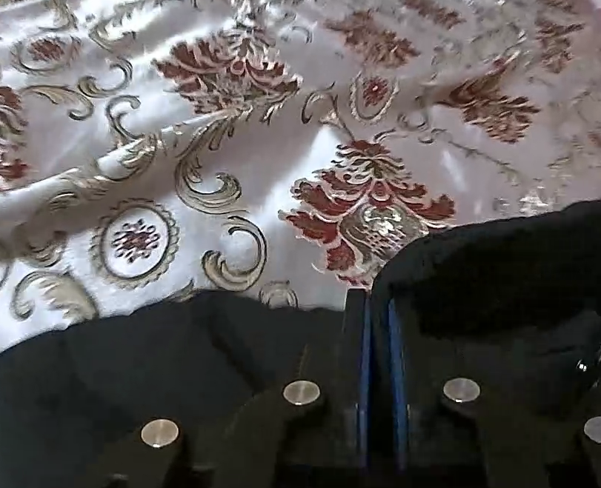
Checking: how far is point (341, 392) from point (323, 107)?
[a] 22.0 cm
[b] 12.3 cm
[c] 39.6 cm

c

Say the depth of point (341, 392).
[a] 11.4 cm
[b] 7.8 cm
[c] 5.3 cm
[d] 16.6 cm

b

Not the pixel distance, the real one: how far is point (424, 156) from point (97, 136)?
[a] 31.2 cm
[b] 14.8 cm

a

